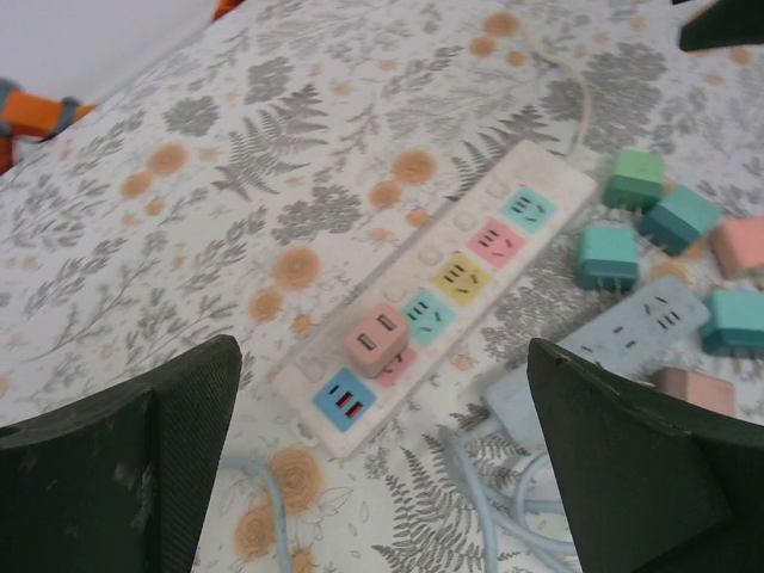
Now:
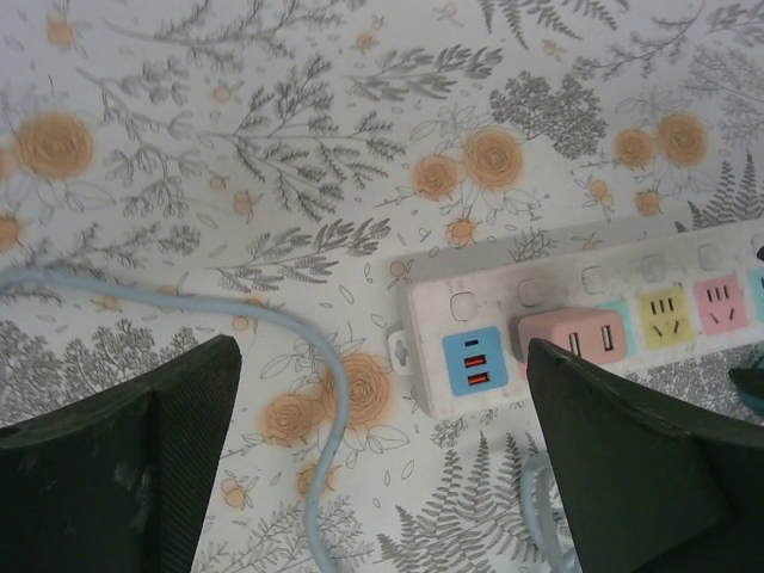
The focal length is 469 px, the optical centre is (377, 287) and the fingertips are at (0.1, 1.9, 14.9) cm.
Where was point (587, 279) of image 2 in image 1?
[388, 294]
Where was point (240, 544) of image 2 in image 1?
out of view
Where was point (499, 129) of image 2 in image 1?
[289, 248]
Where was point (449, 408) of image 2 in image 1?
[345, 444]
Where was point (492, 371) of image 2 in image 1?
[360, 398]
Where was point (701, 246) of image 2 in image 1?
[454, 219]
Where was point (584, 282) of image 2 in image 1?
[387, 297]
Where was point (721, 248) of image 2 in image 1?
[469, 211]
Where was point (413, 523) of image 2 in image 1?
[394, 552]
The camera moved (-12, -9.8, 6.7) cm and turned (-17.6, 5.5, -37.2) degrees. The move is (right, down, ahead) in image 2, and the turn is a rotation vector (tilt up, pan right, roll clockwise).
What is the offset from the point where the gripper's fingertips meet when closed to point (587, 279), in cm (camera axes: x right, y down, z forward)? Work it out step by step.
Match in image 1: (388, 294)
Lens distortion: small
With the camera's turn undone = (388, 294) rotated by (17.6, -5.5, 37.2) degrees = (385, 147)
Parallax in x = 385 - 587 = -202 px
Pixels from centre = 385 - 377 = 8 px
Depth = (focal length · move right - pixels from centre · move ahead) / parallax = (469 · (-12) - 8 · 6.7) / (-202) = (-5628 - 53.6) / (-202) = -5681.6 / (-202) = 28.1 cm
Right of the camera = (x - centre x) · depth / focal length = (587 - 377) · 28.1 / 469 = 12.6 cm
Down from the camera = (y - centre y) · depth / focal length = (279 - 287) · 28.1 / 469 = -0.5 cm
Offset = (right, down, depth) - fingertips = (12.6, -0.5, 28.1) - (0.1, 1.9, 14.9) = (12.5, -2.4, 13.2) cm
Between the fingers? no
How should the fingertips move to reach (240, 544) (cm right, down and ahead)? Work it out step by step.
Match in image 1: out of view, so can't triangulate
Depth ≈ 26.2 cm
Right of the camera ≈ -7.7 cm
Down from the camera ≈ 14.6 cm
Offset = (right, down, depth) - fingertips = (-7.7, 14.6, 26.2) - (0.1, 1.9, 14.9) = (-7.8, 12.7, 11.3) cm
Between the fingers? no
